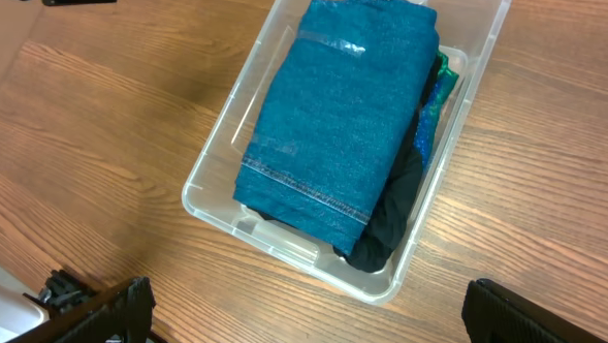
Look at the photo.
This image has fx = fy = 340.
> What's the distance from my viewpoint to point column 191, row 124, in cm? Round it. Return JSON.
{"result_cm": 60}
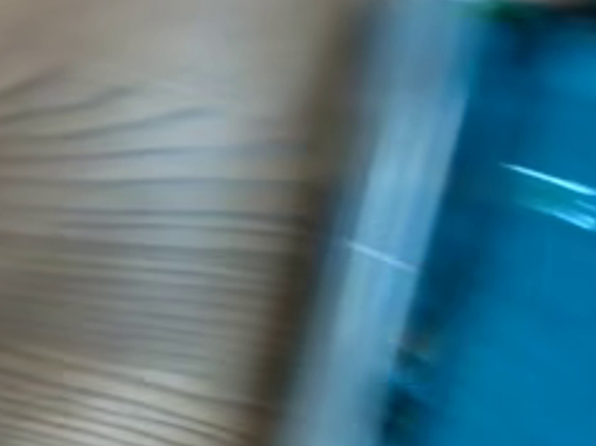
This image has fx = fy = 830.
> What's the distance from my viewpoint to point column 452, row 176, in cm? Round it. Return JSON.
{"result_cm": 28}
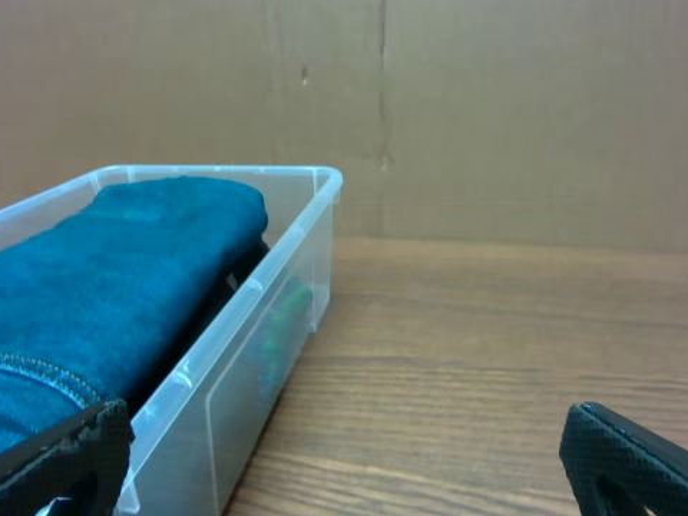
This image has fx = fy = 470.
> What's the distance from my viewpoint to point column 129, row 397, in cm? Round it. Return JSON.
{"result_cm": 24}
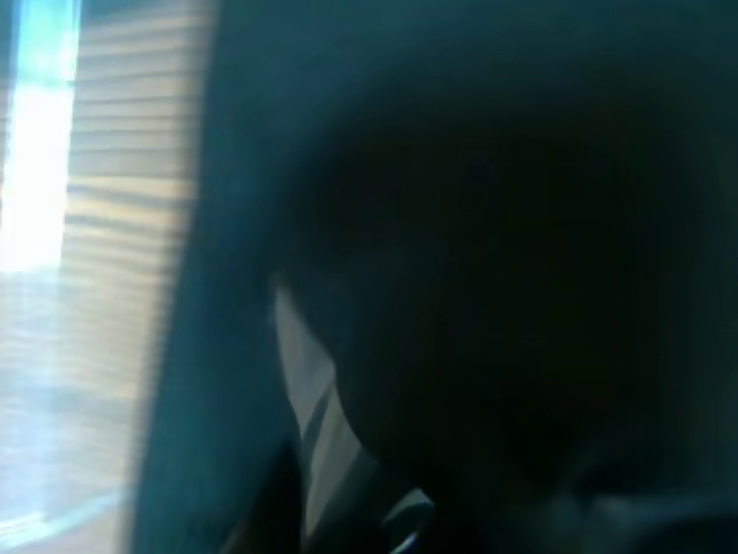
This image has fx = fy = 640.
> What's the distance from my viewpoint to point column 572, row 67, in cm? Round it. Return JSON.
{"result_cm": 18}
